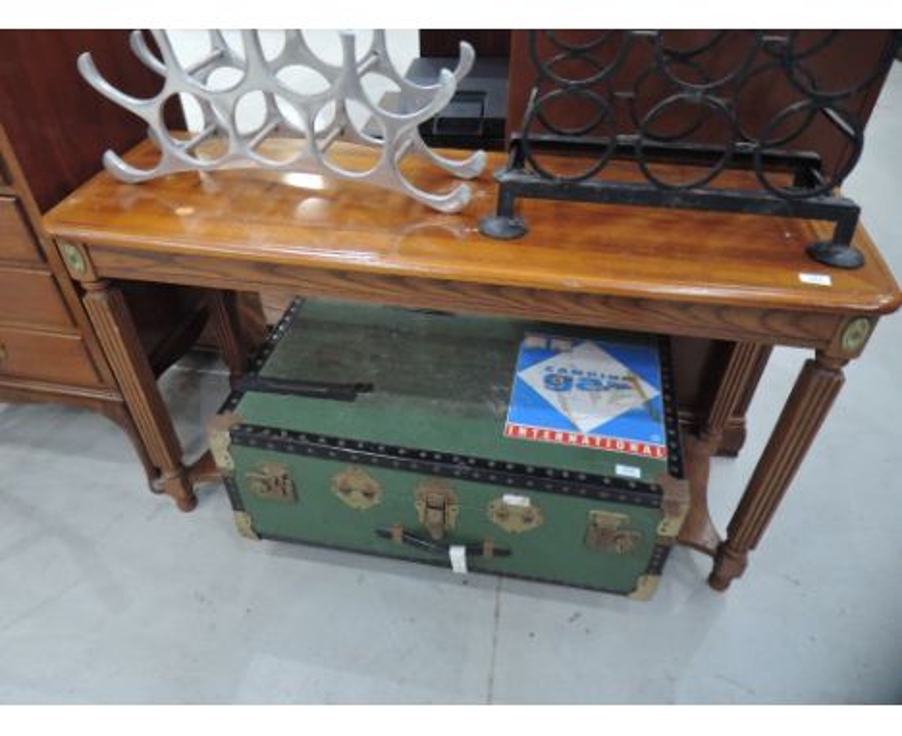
need width of the blue poster
Round it. Don't use digits. Answer: twenty-nine centimetres
Would you mind estimating how wide the fluted table leg at (779, 463) is? Round it. Don't use digits. Answer: seven centimetres
Report the depth value at the table apron. Round it. Don't use digits. Answer: one hundred forty-six centimetres
Give an estimate of the overall length of the table apron. Round it. Don't use digits. Answer: one hundred twenty-five centimetres
Tell me the actual length of the green metal trunk. Round it. Don't use digits. Answer: ninety-one centimetres
